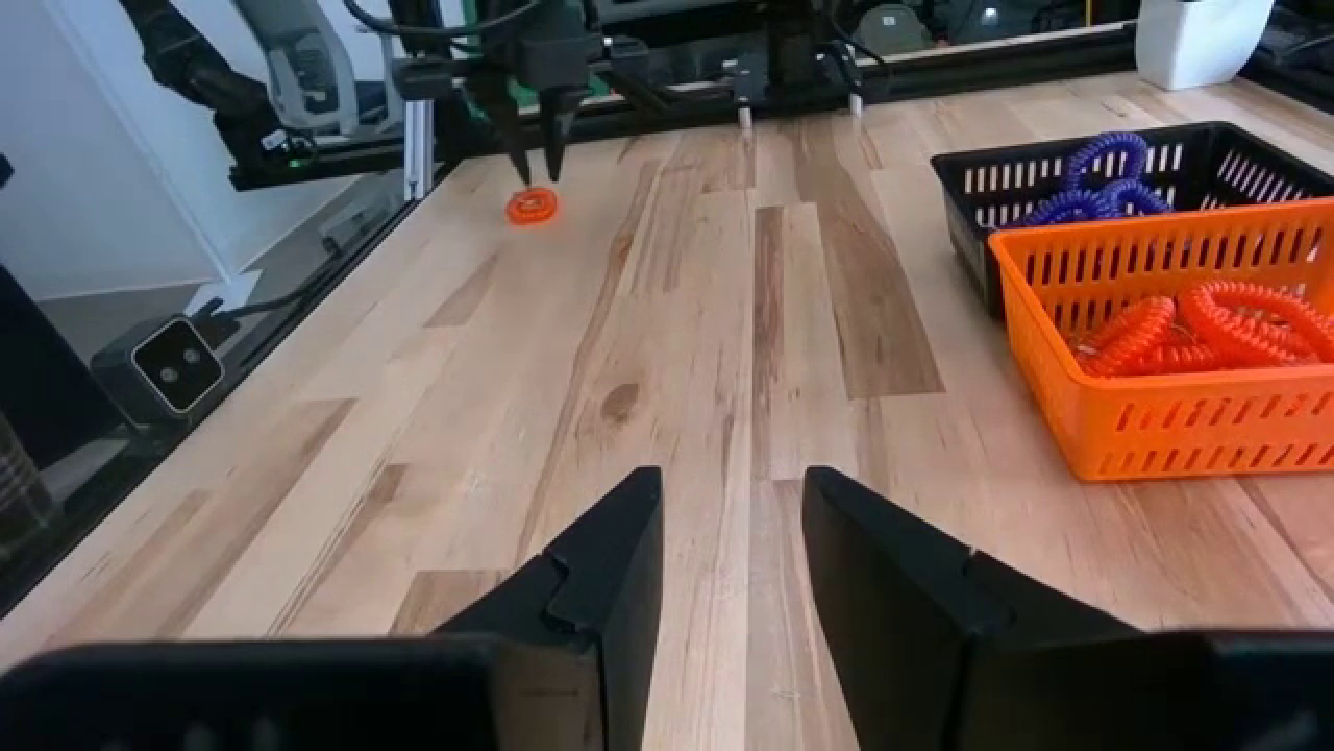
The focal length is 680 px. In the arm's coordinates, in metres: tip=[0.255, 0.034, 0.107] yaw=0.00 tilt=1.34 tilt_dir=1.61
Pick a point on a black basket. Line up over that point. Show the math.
Black basket: pixel (1216, 167)
Going straight down, the gripper lands: below the image
Offset right in the image ≈ 0.267 m
Offset up in the image ≈ 0.278 m
Image right, in the arm's axes = (cos(yaw), sin(yaw)) = (cos(0.00), sin(0.00)) = (1.000, 0.000)
Image up, in the arm's axes = (-sin(yaw), cos(yaw)) = (0.000, 1.000)
Move = offset right · image right + offset up · image up = 0.267 · (1.000, 0.000) + 0.278 · (0.000, 1.000) = (0.267, 0.278) m
Goal = tip + move = (0.255, 0.034) + (0.267, 0.278) = (0.522, 0.312) m
Length of the move = √(0.267² + 0.278²) = 0.385 m
Lined up before moving (within 0.02 m)? 0.385 ≥ 0.02, so no
